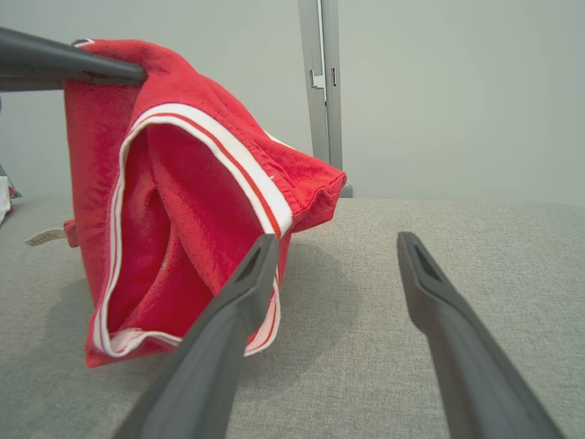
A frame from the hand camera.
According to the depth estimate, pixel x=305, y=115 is 66.4 cm from the camera.
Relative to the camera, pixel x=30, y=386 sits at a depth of 21.8 cm.
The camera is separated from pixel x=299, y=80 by 63.1 cm.
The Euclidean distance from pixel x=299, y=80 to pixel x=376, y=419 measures 61.8 cm.
